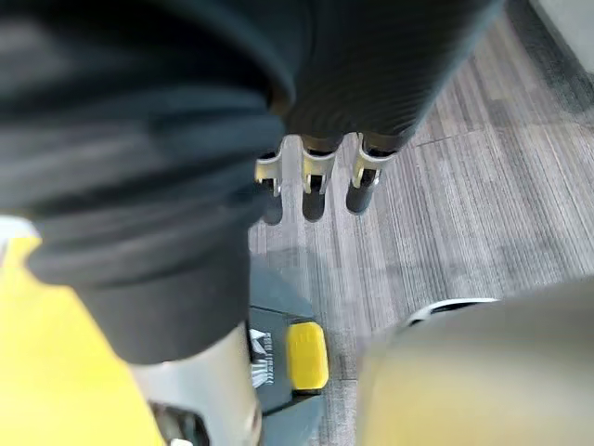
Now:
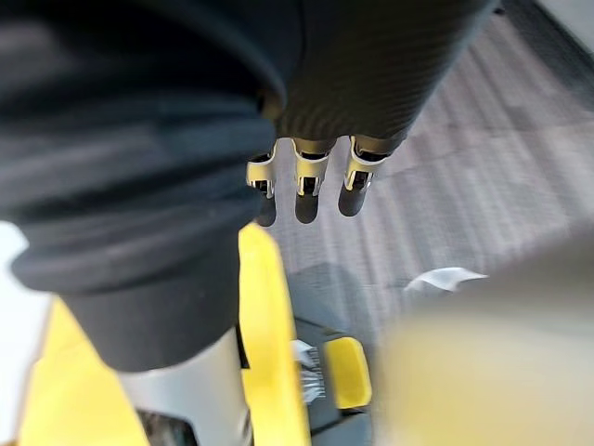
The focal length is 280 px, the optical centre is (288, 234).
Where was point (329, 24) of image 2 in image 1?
on the gripper
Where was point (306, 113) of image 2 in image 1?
on the gripper
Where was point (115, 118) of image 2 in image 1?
on the gripper
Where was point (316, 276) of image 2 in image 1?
[285, 257]
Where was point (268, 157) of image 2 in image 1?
on the gripper
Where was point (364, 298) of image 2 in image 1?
[329, 283]
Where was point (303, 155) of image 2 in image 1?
on the gripper
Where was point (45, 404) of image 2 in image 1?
out of view
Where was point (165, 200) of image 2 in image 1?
on the gripper
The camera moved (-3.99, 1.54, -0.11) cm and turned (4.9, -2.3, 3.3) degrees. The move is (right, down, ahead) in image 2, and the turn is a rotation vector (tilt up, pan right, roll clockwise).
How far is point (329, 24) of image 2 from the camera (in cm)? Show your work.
Match in image 1: it moves with the camera, so can't triangulate
Estimated depth ≈ 4.5 cm
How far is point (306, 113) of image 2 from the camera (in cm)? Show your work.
Match in image 1: it moves with the camera, so can't triangulate
Estimated depth ≈ 7.1 cm
